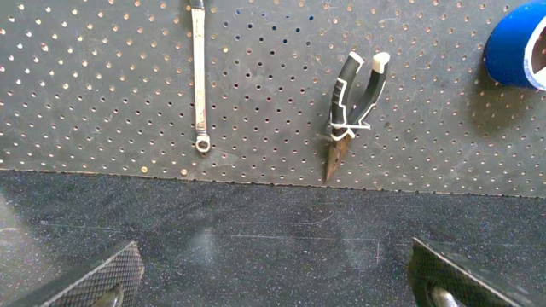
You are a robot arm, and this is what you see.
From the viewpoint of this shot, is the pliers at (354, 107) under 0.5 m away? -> yes
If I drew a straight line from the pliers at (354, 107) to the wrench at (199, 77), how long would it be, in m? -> 0.182
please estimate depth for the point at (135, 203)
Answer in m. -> 0.329
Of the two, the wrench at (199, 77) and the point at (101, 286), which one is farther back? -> wrench at (199, 77)
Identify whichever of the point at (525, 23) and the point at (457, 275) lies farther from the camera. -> point at (525, 23)
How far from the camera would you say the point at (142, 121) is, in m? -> 0.342
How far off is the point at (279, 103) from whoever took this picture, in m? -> 0.334
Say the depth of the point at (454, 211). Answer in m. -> 0.359
